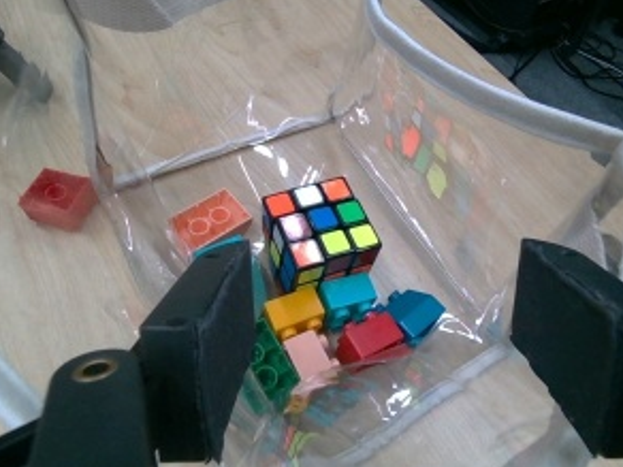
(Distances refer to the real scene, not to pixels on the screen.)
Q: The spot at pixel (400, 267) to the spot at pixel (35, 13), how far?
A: About 40.0 centimetres
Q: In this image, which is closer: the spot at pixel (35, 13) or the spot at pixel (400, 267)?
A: The spot at pixel (400, 267)
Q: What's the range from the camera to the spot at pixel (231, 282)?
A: About 8.6 centimetres
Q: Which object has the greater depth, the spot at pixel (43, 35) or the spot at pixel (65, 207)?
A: The spot at pixel (43, 35)
